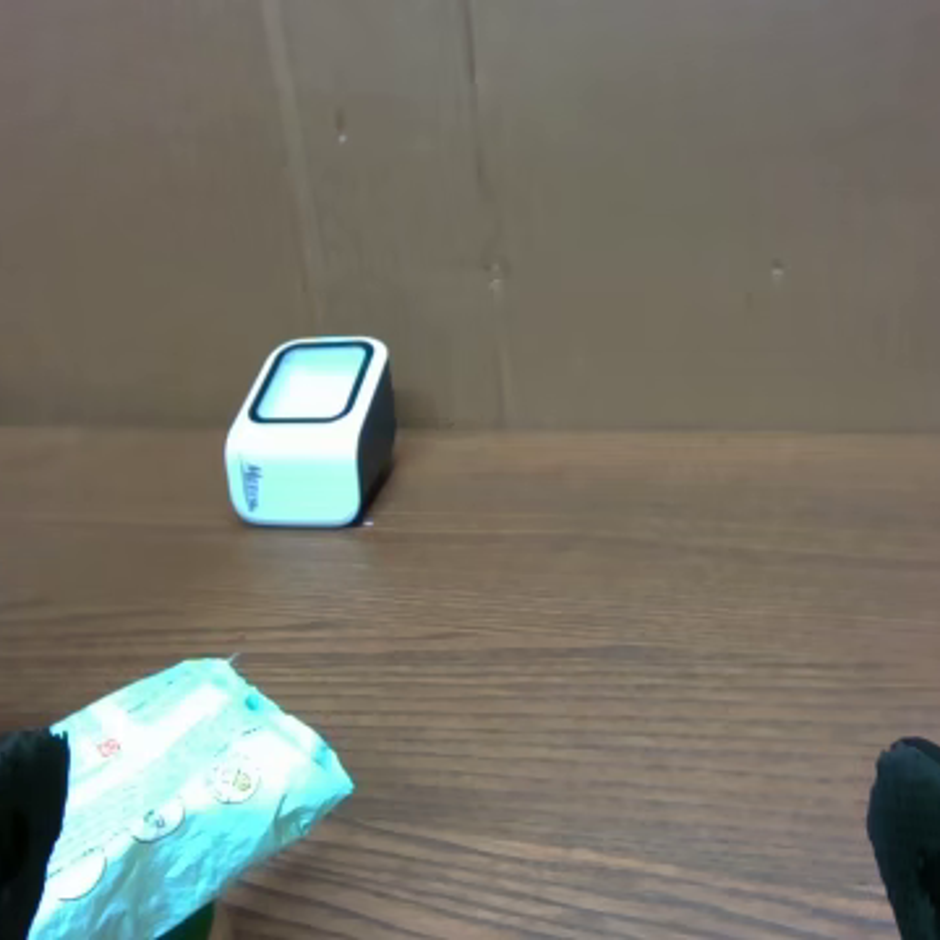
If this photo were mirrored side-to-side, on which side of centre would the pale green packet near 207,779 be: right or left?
right
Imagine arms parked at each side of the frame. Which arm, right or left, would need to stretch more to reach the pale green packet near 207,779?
right
